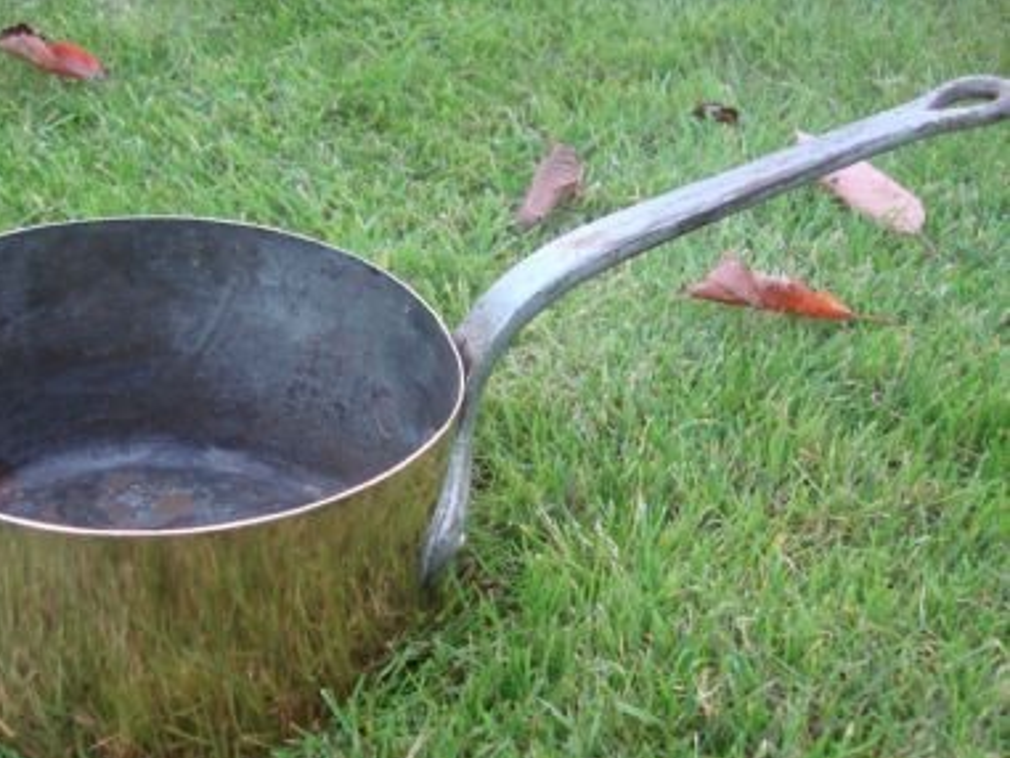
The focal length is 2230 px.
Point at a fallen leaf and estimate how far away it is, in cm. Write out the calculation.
Pixel: (767, 292)
Edges: (690, 284), (857, 316)
Apparent size = √((857 − 690)² + (316 − 284)²) = 170 px
True size ≈ 6.8 cm
Distance = focal length × true size ÷ apparent size = 2230 × 6.8 ÷ 170 = 89.2 cm
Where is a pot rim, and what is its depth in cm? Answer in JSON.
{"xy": [136, 534], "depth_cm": 62.0}
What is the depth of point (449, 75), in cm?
109.2
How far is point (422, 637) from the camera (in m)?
0.72
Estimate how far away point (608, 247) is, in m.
0.74
